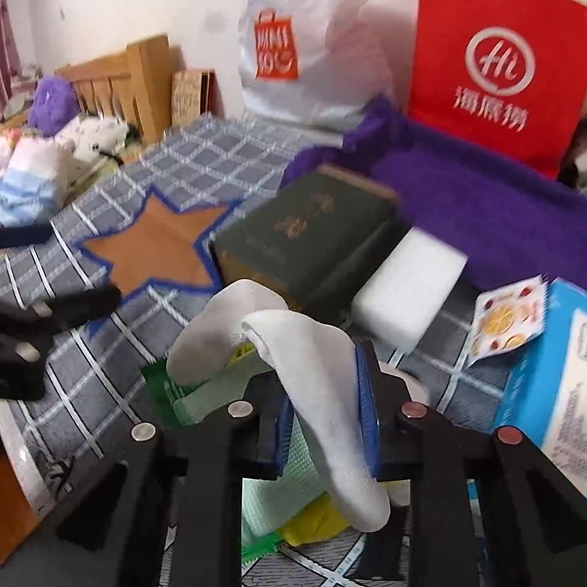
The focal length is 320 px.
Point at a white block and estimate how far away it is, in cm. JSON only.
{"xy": [399, 302], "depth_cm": 19.9}
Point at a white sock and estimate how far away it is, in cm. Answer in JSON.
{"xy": [204, 346], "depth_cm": 11.9}
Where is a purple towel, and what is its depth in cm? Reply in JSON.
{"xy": [519, 225], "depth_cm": 30.0}
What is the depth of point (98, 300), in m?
0.118
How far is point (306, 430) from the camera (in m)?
0.086
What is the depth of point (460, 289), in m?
0.247
